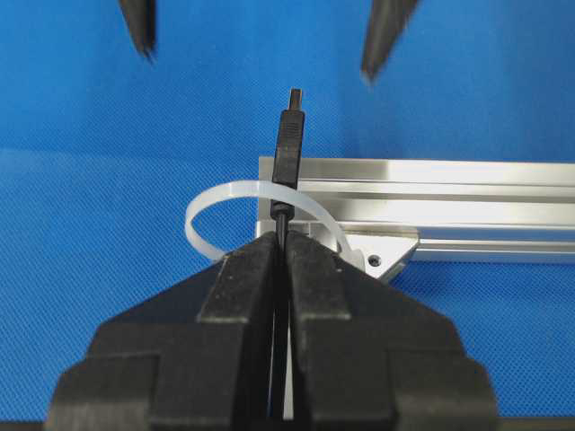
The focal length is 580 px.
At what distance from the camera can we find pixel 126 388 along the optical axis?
72 millimetres

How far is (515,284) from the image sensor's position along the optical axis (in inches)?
8.36

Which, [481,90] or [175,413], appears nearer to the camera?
[175,413]

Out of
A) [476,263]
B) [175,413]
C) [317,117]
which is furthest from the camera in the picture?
[317,117]

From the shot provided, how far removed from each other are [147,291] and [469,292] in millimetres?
115

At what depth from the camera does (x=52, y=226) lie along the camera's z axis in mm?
221

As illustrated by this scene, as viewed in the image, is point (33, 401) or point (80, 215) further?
point (80, 215)

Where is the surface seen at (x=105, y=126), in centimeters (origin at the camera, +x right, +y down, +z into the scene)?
(-7.5, -4.1, 24.5)

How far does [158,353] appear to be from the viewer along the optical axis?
0.258ft

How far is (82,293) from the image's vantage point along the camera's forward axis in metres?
0.208

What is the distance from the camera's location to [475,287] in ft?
0.694

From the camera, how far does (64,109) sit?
9.83 inches

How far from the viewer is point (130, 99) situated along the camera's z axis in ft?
0.830

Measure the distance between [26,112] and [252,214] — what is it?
0.359ft

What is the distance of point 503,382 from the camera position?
0.195 meters

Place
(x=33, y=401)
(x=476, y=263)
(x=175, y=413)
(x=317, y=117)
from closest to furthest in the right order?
(x=175, y=413) < (x=33, y=401) < (x=476, y=263) < (x=317, y=117)

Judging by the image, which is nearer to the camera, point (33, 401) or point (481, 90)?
point (33, 401)

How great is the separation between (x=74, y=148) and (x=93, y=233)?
0.042 metres

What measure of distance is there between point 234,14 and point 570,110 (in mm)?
159

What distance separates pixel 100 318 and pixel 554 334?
158mm

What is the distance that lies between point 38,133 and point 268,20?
0.386 ft

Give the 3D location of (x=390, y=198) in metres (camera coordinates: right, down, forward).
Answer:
(0.037, -0.009, 0.201)

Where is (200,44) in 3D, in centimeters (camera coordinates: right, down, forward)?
(-3.8, -8.3, 27.0)
